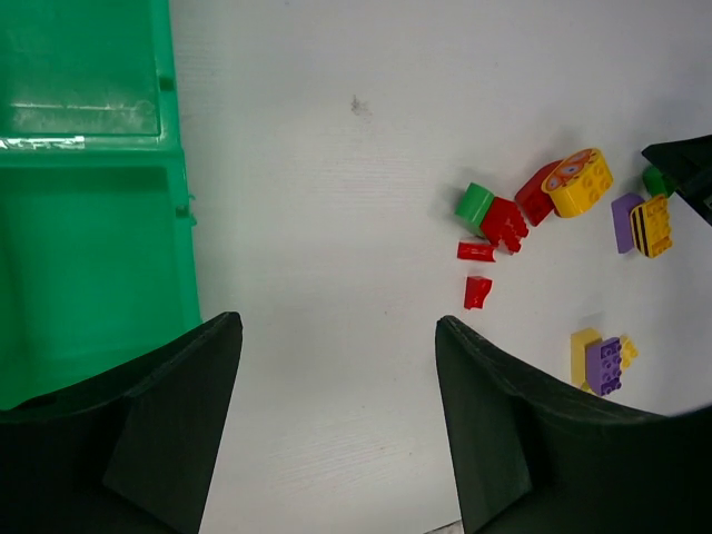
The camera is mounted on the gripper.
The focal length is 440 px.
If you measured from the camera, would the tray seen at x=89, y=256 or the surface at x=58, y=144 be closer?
The surface at x=58, y=144

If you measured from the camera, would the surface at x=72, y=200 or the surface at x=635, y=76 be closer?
The surface at x=72, y=200

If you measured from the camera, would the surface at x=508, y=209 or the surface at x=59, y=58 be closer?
The surface at x=59, y=58

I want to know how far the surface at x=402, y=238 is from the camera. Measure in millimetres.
385 millimeters

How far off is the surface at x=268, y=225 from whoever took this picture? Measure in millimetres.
337 millimeters

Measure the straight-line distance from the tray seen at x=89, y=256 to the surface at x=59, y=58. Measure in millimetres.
124 millimeters

